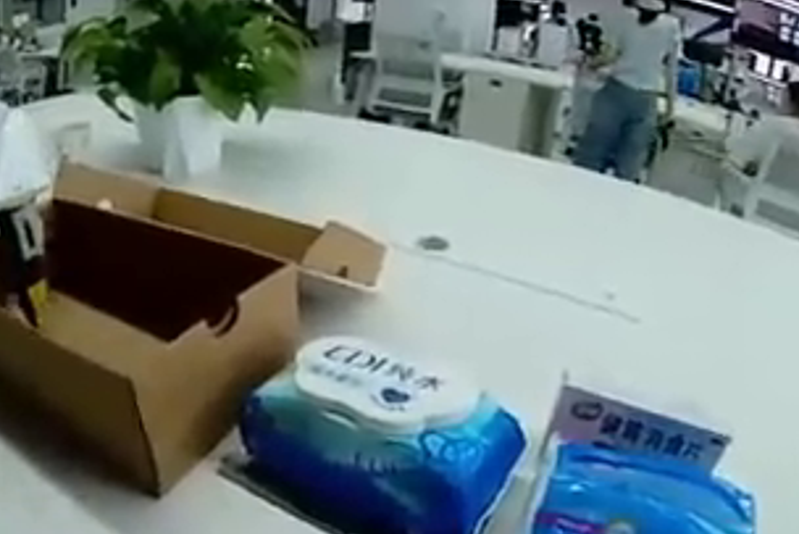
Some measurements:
Prompt: To crop the potted plant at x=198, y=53 out of the photo while keeping the wipes pack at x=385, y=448, which edge should you trim from: top or bottom?
Response: top

Prompt: Turning the camera which way, left or right, would fail to move the potted plant toward the centre of the frame?
Response: right

Prompt: Would a block dropped immediately to the image-left of the potted plant crowd the space between the potted plant and the wipes pack?
Response: no

Prompt: If the potted plant is ranked as more distant from the camera than the wipes pack, is that ranking correct or wrong?
Response: correct

Prompt: Applying a synthetic depth-of-field filter focused right near the lens, which would lose less detail, the wipes pack or the potted plant?
Response: the wipes pack

